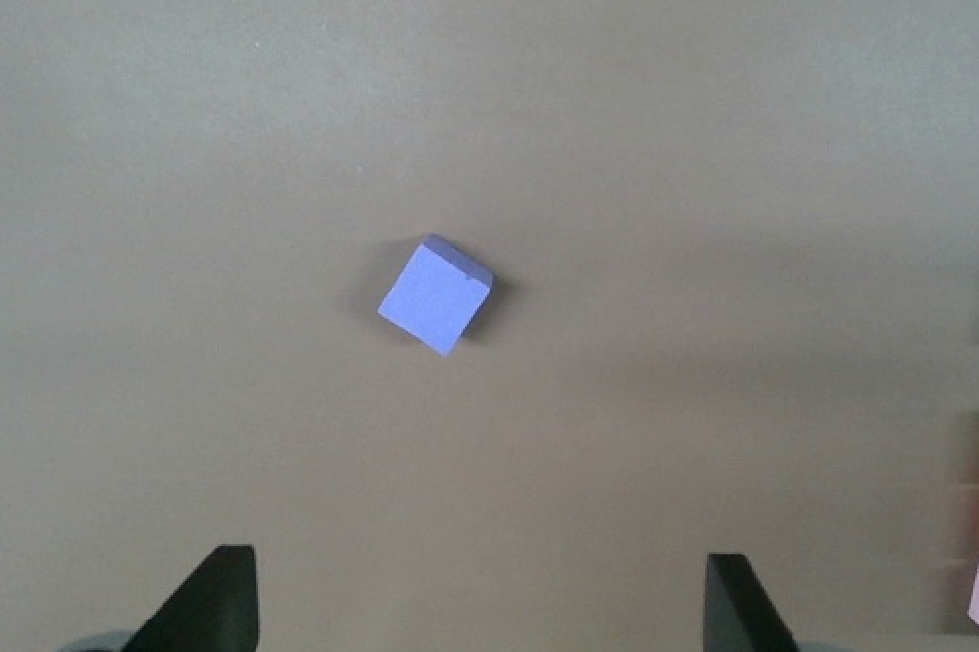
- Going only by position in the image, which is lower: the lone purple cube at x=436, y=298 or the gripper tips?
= the gripper tips
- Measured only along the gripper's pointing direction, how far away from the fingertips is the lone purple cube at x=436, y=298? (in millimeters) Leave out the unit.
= 381
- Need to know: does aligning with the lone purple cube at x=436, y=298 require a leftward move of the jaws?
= yes
